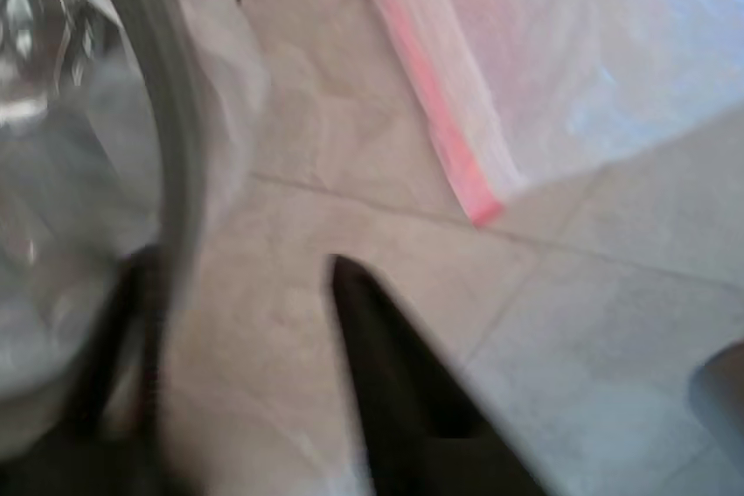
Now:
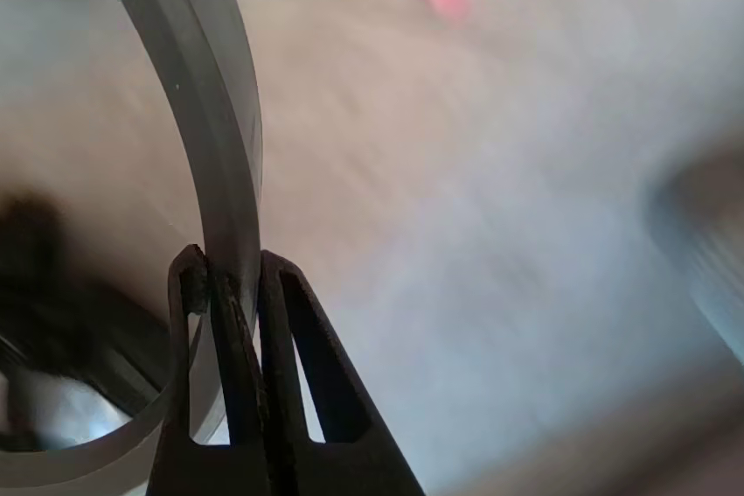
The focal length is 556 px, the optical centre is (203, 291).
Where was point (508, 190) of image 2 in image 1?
[539, 368]
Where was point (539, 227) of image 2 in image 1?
[572, 402]
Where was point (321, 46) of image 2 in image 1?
[345, 239]
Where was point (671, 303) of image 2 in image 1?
[713, 472]
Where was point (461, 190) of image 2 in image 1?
[489, 368]
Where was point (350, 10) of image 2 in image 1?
[376, 208]
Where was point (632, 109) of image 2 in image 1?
[671, 301]
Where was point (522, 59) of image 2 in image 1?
[556, 255]
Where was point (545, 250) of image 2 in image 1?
[577, 422]
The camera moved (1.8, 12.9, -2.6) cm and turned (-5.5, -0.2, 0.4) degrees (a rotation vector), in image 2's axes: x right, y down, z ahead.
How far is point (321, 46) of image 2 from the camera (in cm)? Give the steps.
Same point in image 1: (345, 239)
Lens distortion: small
Corrected for the turn = (345, 239) rotated by (5.5, 0.2, -0.4) degrees = (348, 183)
Shift in y = 183 - 46 = 137 px
Pixels from centre = 183 - 291 = -108 px
Depth = (focal length * move down - pixels from centre * move ahead) / shift = (556 * 12.9 - (-108) * (-2.6)) / 137 = (7172.4 - 280.8) / 137 = 6891.6 / 137 = 50.3 cm
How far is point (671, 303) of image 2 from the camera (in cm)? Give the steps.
Same point in image 1: (713, 472)
Lens distortion: too large to triangulate
Depth by eye: about 66.8 cm
